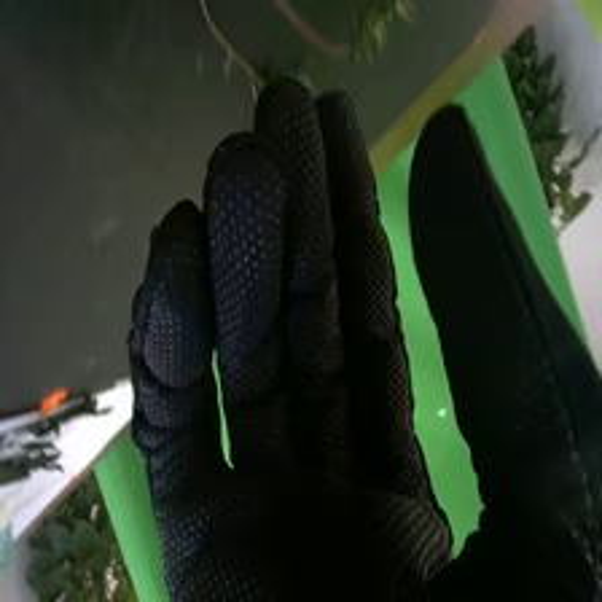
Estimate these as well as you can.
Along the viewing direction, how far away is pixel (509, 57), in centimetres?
Approx. 199.9cm
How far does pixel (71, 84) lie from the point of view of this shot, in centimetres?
Approx. 9.4cm
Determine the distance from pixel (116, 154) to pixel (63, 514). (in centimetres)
Approx. 314.9cm
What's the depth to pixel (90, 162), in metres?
Approx. 0.115m
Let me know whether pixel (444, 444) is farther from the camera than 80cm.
Yes
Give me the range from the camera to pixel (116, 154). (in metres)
Approx. 0.121m
